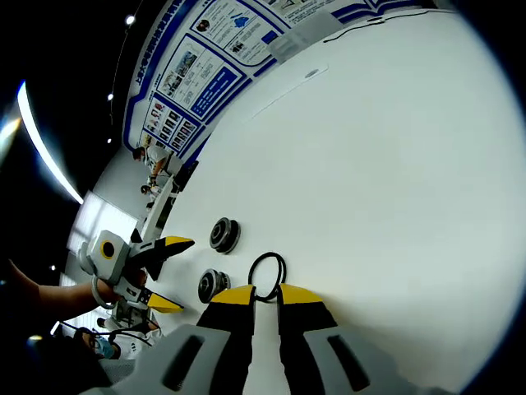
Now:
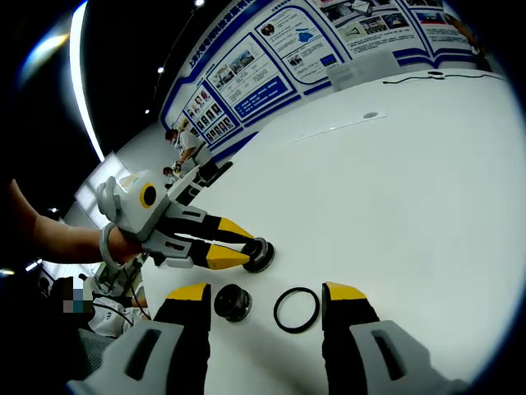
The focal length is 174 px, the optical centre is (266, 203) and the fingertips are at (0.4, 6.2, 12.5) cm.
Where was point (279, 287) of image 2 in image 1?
[249, 259]
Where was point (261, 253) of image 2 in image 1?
[225, 232]
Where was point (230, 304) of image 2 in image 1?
[209, 288]
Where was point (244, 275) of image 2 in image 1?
[218, 257]
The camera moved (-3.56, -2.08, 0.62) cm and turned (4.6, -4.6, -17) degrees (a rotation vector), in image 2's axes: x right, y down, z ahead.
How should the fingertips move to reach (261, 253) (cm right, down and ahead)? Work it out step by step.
In image 1: (225, 232)
Lens distortion: small
Without the rotation = (225, 232) rotated by (-4.6, 4.6, 17) degrees = (230, 234)
Parallax in x = 230 - 261 = -31 px
Pixels from centre = 230 - 266 = -36 px
Depth = (focal length × move right - pixels from centre × move ahead) / parallax = (174 × (-3.56) - (-36) × 0.62) / (-31) = (-619.44 - (-22.32)) / (-31) = -597.12 / (-31) = 19.3 cm
Right of the camera ≈ -0.6 cm
Down from the camera ≈ 5.7 cm
From the fingertips = (right, down, depth) - fingertips = (-0.6, 5.7, 19.3) - (0.4, 6.2, 12.5) = (-1.0, -0.5, 6.8) cm
Would closing now pinch that exact spot? no
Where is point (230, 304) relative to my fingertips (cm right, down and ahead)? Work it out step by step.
In image 1: (209, 288)
Lens distortion: too large to triangulate
Estimated depth ≈ 15.4 cm
Right of the camera ≈ -3.7 cm
Down from the camera ≈ 10.2 cm
From the fingertips = (right, down, depth) - fingertips = (-3.7, 10.2, 15.4) - (0.4, 6.2, 12.5) = (-4.1, 4.0, 2.9) cm
Would closing now pinch that exact spot? no
